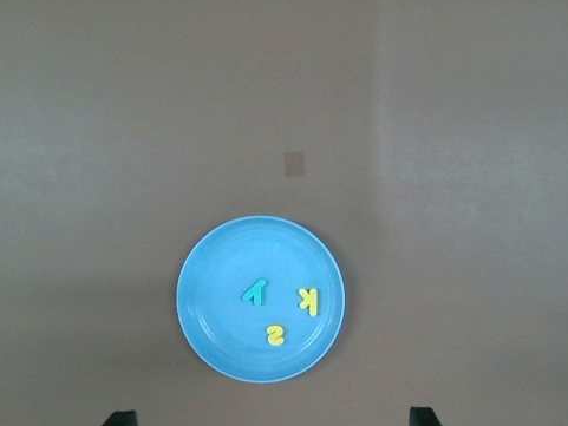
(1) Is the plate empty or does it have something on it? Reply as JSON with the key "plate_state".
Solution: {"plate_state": "has something on it"}
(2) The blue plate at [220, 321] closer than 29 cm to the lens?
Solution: No
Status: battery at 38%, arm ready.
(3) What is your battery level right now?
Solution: 38%
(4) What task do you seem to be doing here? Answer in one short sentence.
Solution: I seem to be picking up small character-shaped pieces from a plate or placing them on it.
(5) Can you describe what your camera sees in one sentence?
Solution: A round blue plate with three small letter- or number-shaped pieces on it, two yellow and one teal, sits on a plain brownish-grey surface, with two dark tips at the bottom edge of the view.
